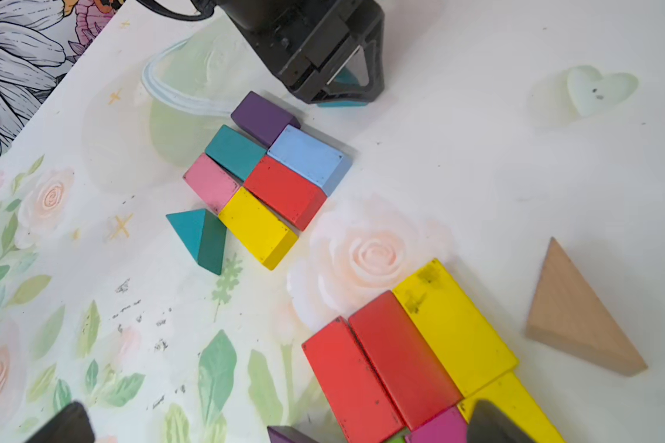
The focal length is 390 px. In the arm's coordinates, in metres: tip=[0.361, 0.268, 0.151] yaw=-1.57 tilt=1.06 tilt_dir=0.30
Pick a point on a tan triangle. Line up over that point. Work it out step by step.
Tan triangle: at (573, 322)
Going straight down, the gripper lands at: (395, 430)
Error right in the image ≈ 0.083 m
Error up in the image ≈ 0.037 m
Image right, in the arm's axes = (cos(yaw), sin(yaw)) = (cos(-1.57), sin(-1.57)) = (0.001, -1.000)
Image up, in the arm's axes = (-sin(yaw), cos(yaw)) = (1.000, 0.001)
Move = error right * image right + error up * image up = 0.083 * (0.001, -1.000) + 0.037 * (1.000, 0.001) = (0.037, -0.083) m
Goal = tip + move = (0.361, 0.268) + (0.037, -0.083) = (0.398, 0.185) m
Length of the move = sqrt(0.037^2 + (-0.083)^2) = 0.091 m
Lined up before the move (within 0.02 m)? 0.091 >= 0.02, so no
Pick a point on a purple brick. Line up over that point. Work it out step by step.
Purple brick: at (261, 117)
Going straight down, the gripper lands at: (395, 430)
Error right in the image ≈ -0.079 m
Error up in the image ≈ 0.208 m
Image right, in the arm's axes = (cos(yaw), sin(yaw)) = (cos(-1.57), sin(-1.57)) = (0.001, -1.000)
Image up, in the arm's axes = (-sin(yaw), cos(yaw)) = (1.000, 0.001)
Move = error right * image right + error up * image up = -0.079 * (0.001, -1.000) + 0.208 * (1.000, 0.001) = (0.208, 0.079) m
Goal = tip + move = (0.361, 0.268) + (0.208, 0.079) = (0.569, 0.347) m
Length of the move = sqrt(0.208^2 + 0.079^2) = 0.222 m
Lined up before the move (within 0.02 m)? 0.222 >= 0.02, so no
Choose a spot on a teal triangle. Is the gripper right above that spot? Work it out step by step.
Teal triangle: at (187, 223)
Going straight down, the gripper lands at: (395, 430)
Error right in the image ≈ -0.132 m
Error up in the image ≈ 0.124 m
Image right, in the arm's axes = (cos(yaw), sin(yaw)) = (cos(-1.57), sin(-1.57)) = (0.001, -1.000)
Image up, in the arm's axes = (-sin(yaw), cos(yaw)) = (1.000, 0.001)
Move = error right * image right + error up * image up = -0.132 * (0.001, -1.000) + 0.124 * (1.000, 0.001) = (0.124, 0.132) m
Goal = tip + move = (0.361, 0.268) + (0.124, 0.132) = (0.485, 0.400) m
Length of the move = sqrt(0.124^2 + 0.132^2) = 0.181 m
Lined up (within 0.02 m)? 0.181 >= 0.02, so no
